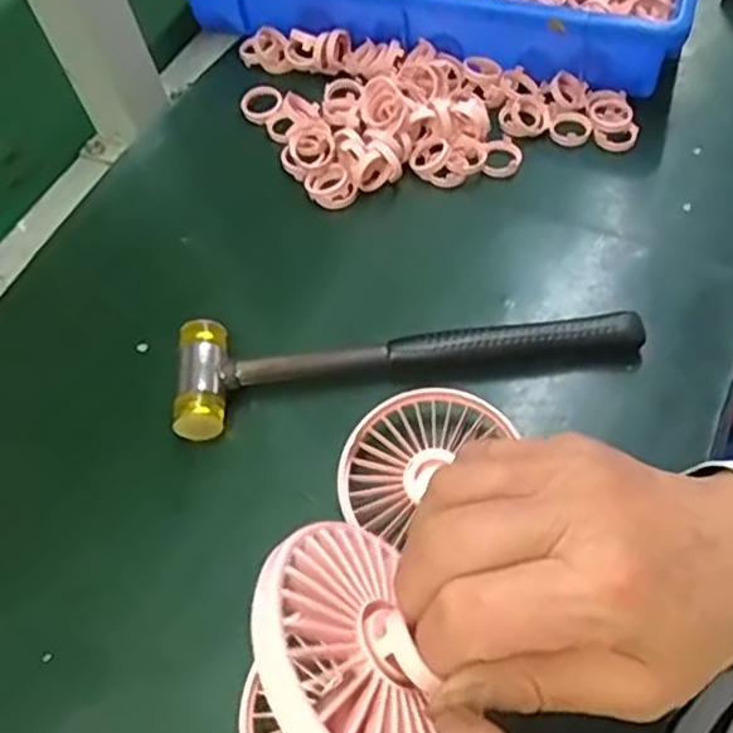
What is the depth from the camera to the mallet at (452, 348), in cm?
40.4
